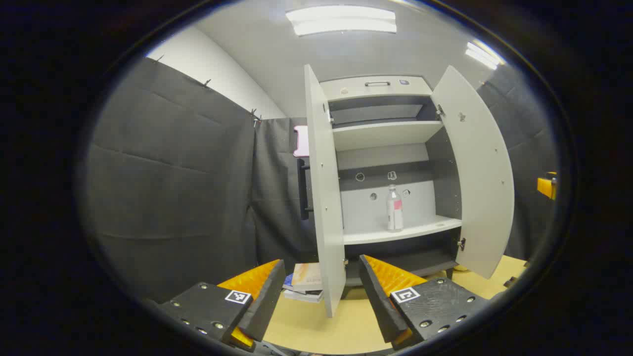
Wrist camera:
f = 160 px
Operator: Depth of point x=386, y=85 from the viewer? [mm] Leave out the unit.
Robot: 540
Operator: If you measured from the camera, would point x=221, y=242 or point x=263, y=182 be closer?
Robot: point x=221, y=242
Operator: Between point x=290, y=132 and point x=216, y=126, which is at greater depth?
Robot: point x=290, y=132
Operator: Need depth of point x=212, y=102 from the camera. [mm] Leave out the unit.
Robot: 782
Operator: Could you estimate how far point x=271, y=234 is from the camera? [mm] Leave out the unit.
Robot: 947
